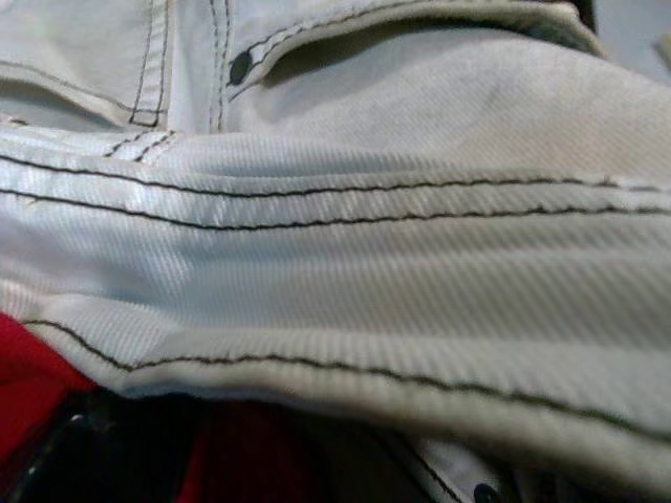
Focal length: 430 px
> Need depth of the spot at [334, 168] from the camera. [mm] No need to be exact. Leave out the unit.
69
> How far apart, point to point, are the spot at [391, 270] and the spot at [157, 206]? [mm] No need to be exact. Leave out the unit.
39
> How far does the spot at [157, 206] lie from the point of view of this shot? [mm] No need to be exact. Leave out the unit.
69
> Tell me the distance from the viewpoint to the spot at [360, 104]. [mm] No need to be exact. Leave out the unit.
85
